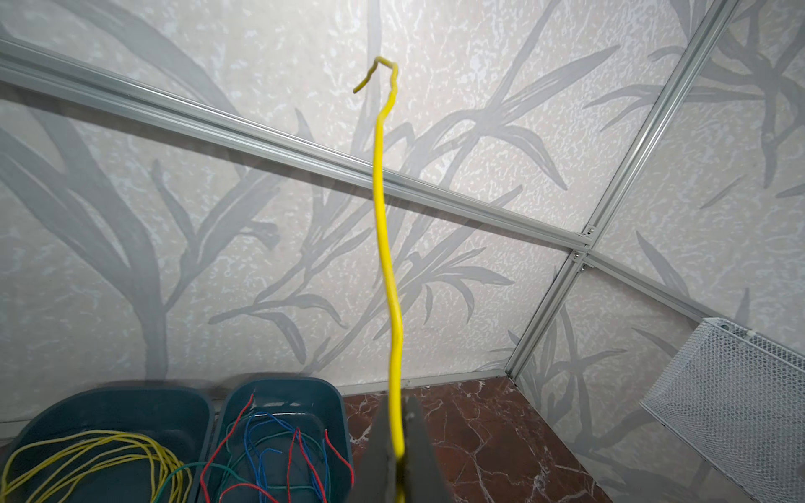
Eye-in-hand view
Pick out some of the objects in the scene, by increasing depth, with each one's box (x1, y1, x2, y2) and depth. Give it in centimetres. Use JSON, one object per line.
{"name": "dark teal plastic bin", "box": [2, 387, 214, 503], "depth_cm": 37.3}
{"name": "dark teal plastic bin", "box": [208, 377, 352, 503], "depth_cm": 46.1}

